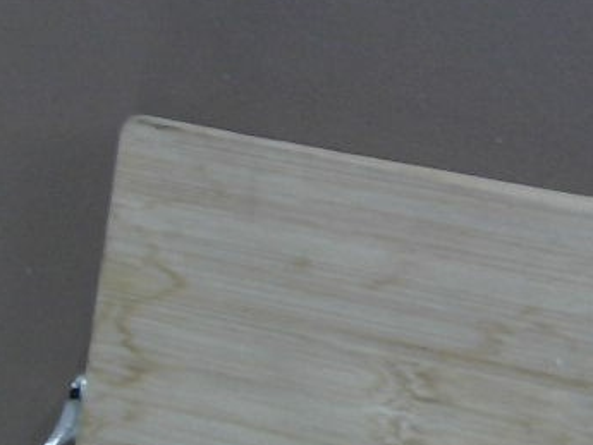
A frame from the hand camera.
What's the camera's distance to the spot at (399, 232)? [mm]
166 millimetres
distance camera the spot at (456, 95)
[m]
0.181 metres
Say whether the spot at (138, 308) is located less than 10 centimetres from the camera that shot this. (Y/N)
N
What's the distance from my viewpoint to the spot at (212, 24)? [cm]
19.5 centimetres
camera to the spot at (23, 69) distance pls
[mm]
207 millimetres
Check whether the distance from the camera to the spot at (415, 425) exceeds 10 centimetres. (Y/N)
Y
